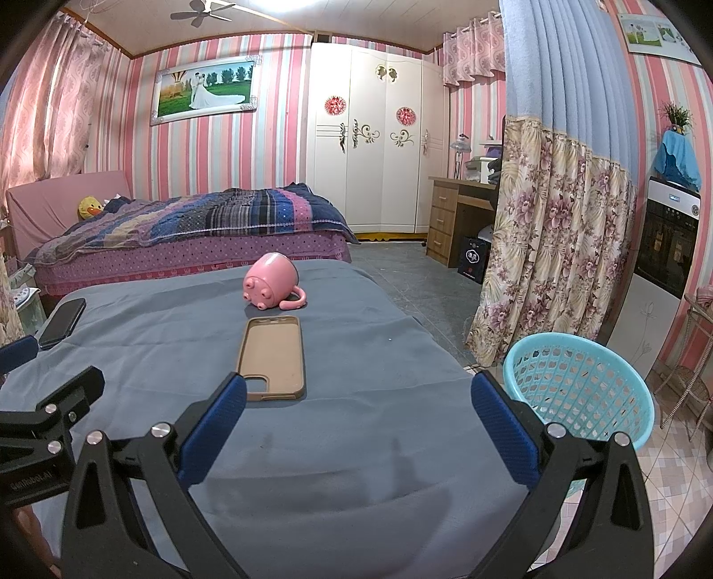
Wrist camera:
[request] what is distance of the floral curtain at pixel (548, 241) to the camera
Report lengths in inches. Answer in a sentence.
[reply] In this image, the depth of the floral curtain at pixel (548, 241) is roughly 30.6 in.
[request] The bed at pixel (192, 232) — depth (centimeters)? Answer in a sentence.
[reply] The depth of the bed at pixel (192, 232) is 110.4 cm.
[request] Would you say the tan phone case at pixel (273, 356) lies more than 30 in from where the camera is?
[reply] no
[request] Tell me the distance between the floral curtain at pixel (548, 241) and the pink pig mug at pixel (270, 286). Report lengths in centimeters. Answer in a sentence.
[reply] The straight-line distance between the floral curtain at pixel (548, 241) and the pink pig mug at pixel (270, 286) is 90.1 cm.
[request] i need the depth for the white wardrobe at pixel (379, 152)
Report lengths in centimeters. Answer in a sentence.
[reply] From where the picture was taken, the white wardrobe at pixel (379, 152) is about 252.9 cm away.
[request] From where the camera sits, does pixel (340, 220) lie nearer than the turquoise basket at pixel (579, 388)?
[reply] no
